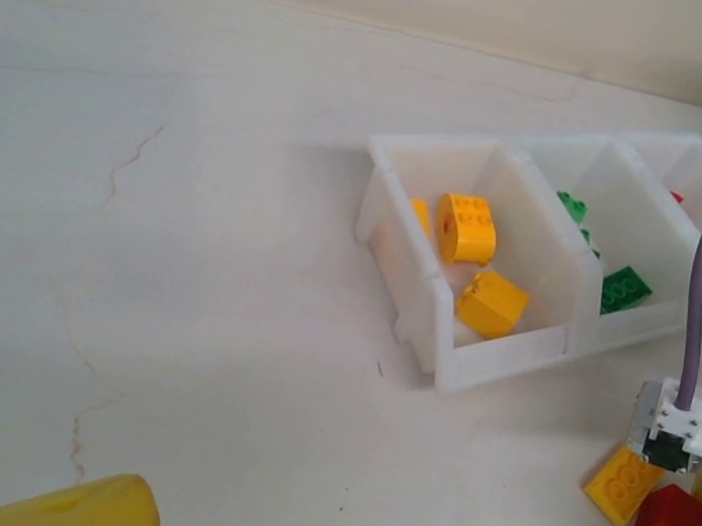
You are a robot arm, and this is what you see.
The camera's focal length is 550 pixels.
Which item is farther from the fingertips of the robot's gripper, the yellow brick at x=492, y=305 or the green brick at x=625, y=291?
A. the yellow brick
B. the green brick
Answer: B
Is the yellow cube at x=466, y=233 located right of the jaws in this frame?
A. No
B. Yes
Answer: B
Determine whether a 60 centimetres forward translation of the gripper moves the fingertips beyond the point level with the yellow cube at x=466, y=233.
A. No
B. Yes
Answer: B
